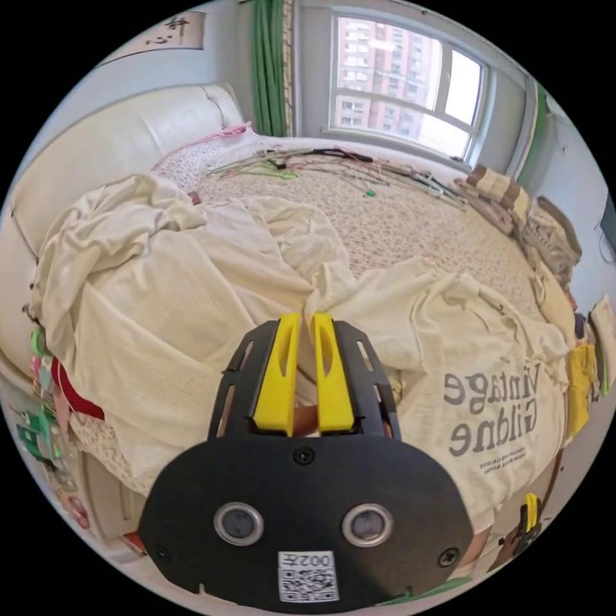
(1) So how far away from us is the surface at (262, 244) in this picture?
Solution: 0.262 meters
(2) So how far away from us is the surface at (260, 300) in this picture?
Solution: 0.196 meters
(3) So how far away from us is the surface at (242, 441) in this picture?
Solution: 0.048 meters
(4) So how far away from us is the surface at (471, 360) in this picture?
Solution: 0.254 meters
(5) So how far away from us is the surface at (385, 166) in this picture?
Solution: 0.709 meters
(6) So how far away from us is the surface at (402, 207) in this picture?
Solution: 0.522 meters
